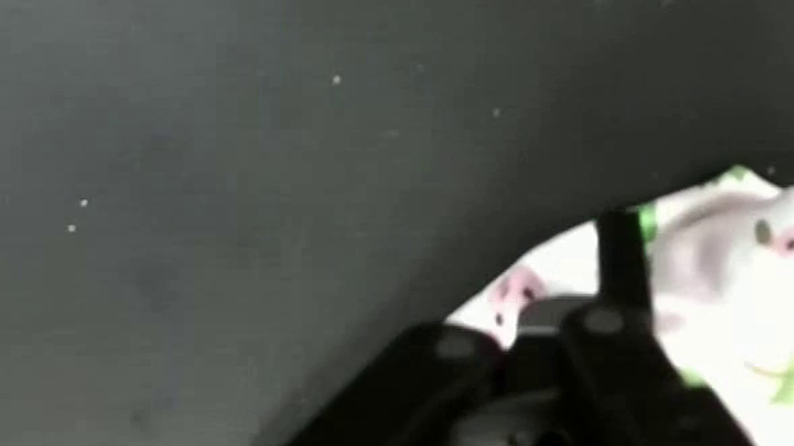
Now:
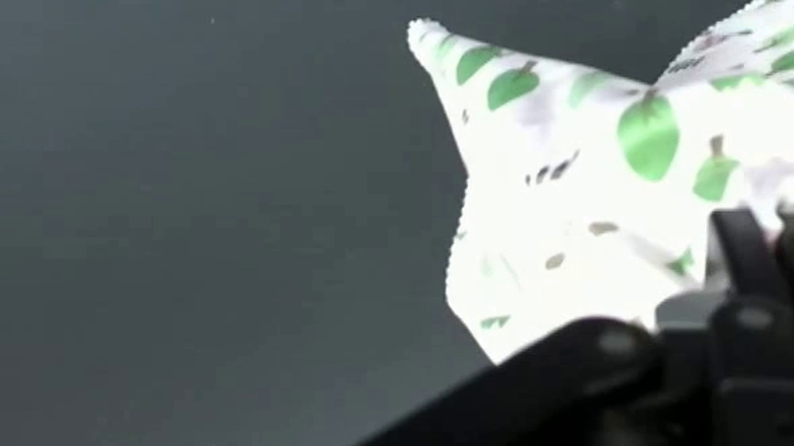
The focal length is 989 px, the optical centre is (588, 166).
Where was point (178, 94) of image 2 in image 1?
out of view
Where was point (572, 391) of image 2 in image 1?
on the gripper
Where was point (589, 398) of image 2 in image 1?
on the gripper
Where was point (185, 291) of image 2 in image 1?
out of view
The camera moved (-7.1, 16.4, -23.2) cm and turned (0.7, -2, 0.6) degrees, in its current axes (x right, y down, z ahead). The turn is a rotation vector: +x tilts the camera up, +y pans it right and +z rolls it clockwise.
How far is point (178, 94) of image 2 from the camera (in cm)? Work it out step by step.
Same point in image 1: out of view, so can't triangulate
Depth by eye ≈ 50.1 cm
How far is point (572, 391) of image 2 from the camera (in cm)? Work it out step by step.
Same point in image 1: it moves with the camera, so can't triangulate
Depth by eye ≈ 11.1 cm
